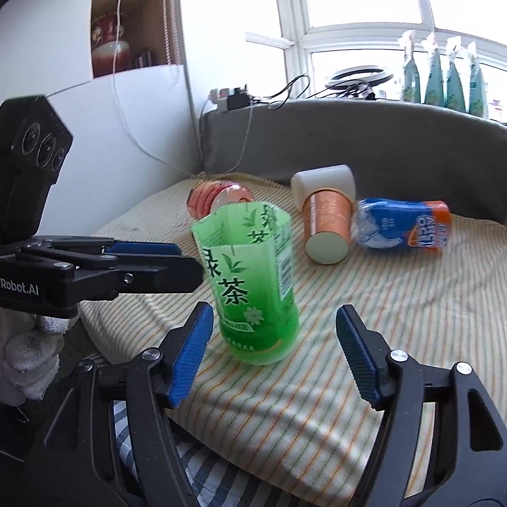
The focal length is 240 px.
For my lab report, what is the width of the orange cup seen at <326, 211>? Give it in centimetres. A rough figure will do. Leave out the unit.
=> 5
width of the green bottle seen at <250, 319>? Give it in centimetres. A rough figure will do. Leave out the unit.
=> 5
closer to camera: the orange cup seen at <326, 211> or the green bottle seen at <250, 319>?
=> green bottle
